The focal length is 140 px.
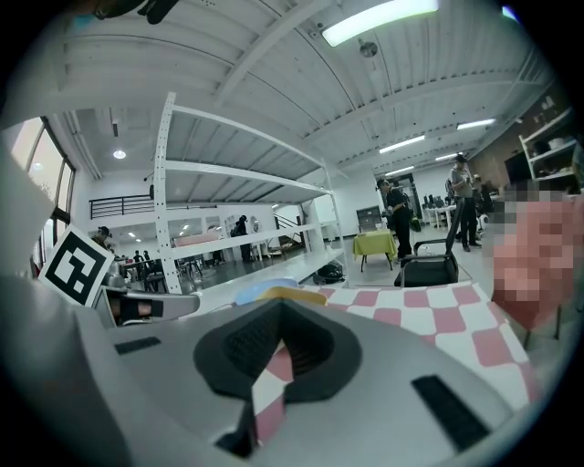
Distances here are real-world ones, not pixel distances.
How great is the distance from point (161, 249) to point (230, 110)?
2.041 metres

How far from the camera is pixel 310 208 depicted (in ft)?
7.253

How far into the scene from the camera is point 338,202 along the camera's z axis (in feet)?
16.135

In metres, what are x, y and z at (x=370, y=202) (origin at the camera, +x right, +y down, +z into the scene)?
(3.071, -1.068, 4.453)

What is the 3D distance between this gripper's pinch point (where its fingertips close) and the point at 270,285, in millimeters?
520

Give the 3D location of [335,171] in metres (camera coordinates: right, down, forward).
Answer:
(1.661, -1.999, 4.175)

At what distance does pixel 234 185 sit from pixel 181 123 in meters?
0.600

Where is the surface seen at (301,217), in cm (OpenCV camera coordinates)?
(28.3, -25.5, 232.5)

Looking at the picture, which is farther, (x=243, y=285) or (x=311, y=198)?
(x=311, y=198)

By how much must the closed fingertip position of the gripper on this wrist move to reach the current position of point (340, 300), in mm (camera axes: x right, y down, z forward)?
(177, 155, 272)

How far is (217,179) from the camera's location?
835mm

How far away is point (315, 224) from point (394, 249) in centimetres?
161.7

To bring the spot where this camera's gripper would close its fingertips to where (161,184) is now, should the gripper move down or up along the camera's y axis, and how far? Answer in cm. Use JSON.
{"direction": "up", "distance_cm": 26.9}

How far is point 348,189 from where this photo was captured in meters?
4.775

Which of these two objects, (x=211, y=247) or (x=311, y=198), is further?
(x=311, y=198)

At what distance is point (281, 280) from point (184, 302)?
48.7cm

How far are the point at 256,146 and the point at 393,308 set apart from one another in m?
1.462

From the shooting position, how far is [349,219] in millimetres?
4785

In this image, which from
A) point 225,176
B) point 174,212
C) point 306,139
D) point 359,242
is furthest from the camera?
point 174,212

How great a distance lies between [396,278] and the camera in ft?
3.115

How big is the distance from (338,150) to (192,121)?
3691 millimetres

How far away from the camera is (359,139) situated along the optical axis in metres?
2.811

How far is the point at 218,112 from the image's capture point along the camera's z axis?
1366 mm

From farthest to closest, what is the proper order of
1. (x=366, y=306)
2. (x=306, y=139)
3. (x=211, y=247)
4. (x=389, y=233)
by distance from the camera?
(x=306, y=139), (x=389, y=233), (x=211, y=247), (x=366, y=306)

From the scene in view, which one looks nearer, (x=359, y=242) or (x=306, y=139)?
(x=359, y=242)

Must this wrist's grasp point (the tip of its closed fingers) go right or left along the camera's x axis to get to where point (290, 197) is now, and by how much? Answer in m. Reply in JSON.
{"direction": "right", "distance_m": 0.081}

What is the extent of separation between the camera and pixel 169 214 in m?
3.966
